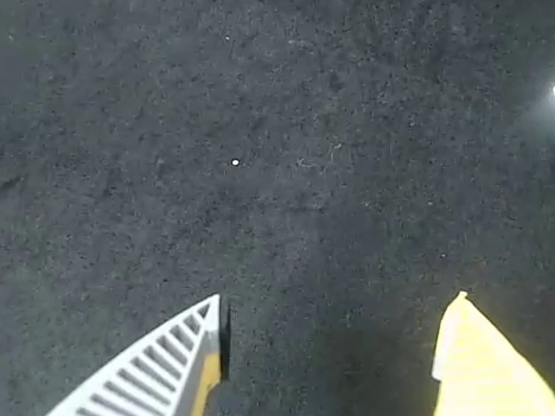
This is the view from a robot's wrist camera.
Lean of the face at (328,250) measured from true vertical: 90 deg
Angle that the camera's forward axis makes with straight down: 15 deg
